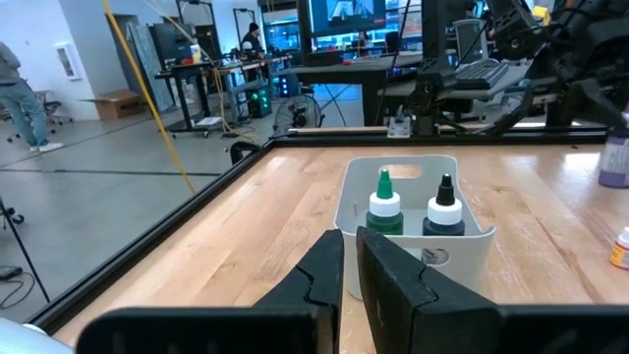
Comparing the point at column 497, row 288 with the point at column 532, row 22, the object at greater depth is the point at column 532, row 22.
In camera coordinates, the point at column 402, row 132 has a depth of 74.9 cm.
The point at column 87, row 246 and the point at column 532, row 22 sit about 251.8 cm from each other.
The camera sees the point at column 383, row 246 at a depth of 8.8 cm.
